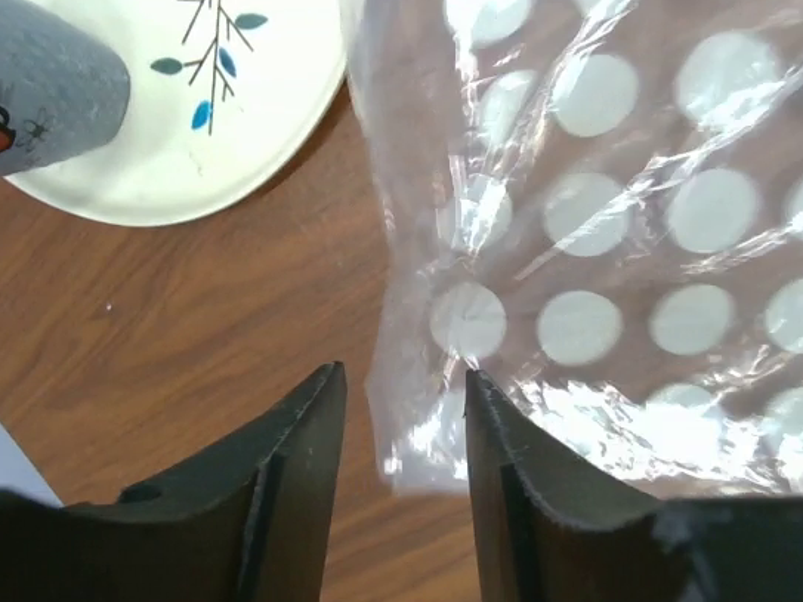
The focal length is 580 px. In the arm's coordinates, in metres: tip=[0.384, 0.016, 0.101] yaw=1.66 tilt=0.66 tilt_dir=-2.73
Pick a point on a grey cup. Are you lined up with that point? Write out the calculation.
Grey cup: at (27, 73)
Spot straight below the gripper: (465, 298)
Gap right in the image ≈ -0.124 m
Gap up in the image ≈ 0.080 m
Image right, in the arm's axes = (cos(yaw), sin(yaw)) = (cos(1.66), sin(1.66)) = (-0.089, 0.996)
Image up, in the arm's axes = (-sin(yaw), cos(yaw)) = (-0.996, -0.089)
Move = gap right × image right + gap up × image up = -0.124 × (-0.089, 0.996) + 0.080 × (-0.996, -0.089) = (-0.069, -0.131) m
New position = tip + move = (0.384, 0.016) + (-0.069, -0.131) = (0.315, -0.115) m
Distance to move = √((-0.069)² + (-0.131)²) = 0.148 m
Lined up (within 0.02 m)? 0.148 ≥ 0.02, so no
